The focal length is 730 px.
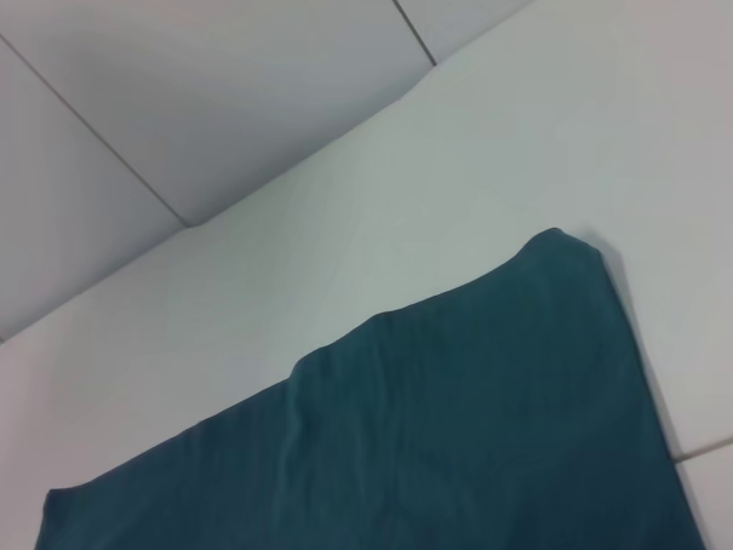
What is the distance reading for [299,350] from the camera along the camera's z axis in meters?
0.596

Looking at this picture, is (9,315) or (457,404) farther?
(9,315)

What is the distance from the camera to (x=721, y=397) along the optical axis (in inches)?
13.66

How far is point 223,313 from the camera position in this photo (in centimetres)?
72.7

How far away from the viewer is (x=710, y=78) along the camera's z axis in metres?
0.518

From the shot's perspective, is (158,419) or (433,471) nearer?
(433,471)

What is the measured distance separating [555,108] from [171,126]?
0.464m

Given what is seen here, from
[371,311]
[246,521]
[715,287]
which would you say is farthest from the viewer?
[371,311]

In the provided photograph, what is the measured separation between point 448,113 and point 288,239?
0.672ft

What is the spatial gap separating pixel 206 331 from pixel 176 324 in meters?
0.071

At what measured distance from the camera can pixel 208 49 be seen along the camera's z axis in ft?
2.644

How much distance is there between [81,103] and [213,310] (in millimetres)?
314

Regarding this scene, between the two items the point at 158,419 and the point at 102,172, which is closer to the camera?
the point at 158,419

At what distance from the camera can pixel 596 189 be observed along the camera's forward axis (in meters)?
0.507

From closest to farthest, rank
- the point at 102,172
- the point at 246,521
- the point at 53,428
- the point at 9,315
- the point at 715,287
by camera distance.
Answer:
the point at 715,287, the point at 246,521, the point at 53,428, the point at 102,172, the point at 9,315

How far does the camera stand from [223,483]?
0.535 metres

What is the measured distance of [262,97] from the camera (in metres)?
0.838

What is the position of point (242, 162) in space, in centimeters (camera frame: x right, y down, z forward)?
(-15.0, -13.6, 89.3)

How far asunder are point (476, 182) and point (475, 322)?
0.163m

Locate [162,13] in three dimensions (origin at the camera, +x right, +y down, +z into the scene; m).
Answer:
(-0.215, -0.276, 0.785)

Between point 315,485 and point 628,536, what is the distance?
21.0 centimetres

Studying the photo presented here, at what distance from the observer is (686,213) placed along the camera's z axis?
441mm

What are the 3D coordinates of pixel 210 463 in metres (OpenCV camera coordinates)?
(-0.119, 0.144, 0.563)
